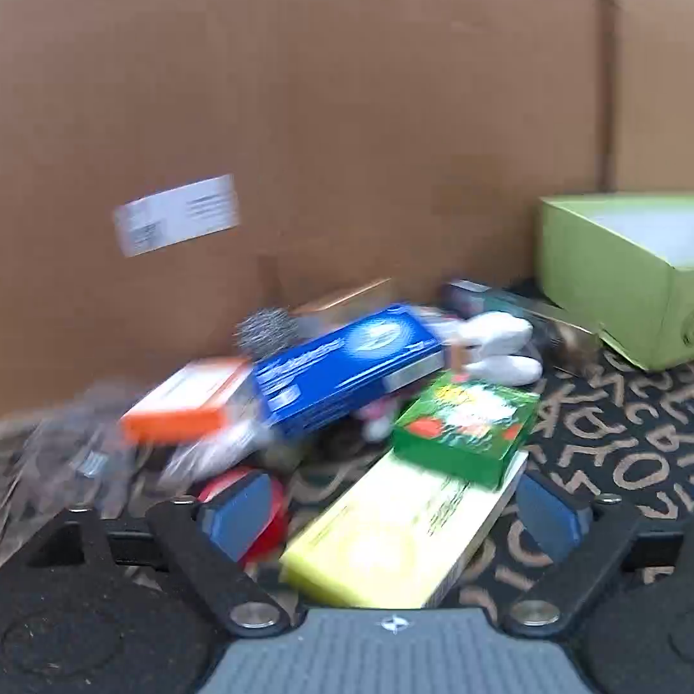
For the green box @ (465,429), is its width over 110mm? Write 1 for yes and 0 for no. -> 0
So how far away from us is the green box @ (465,429) in this picture? Give it in mm. -> 231mm from the camera.
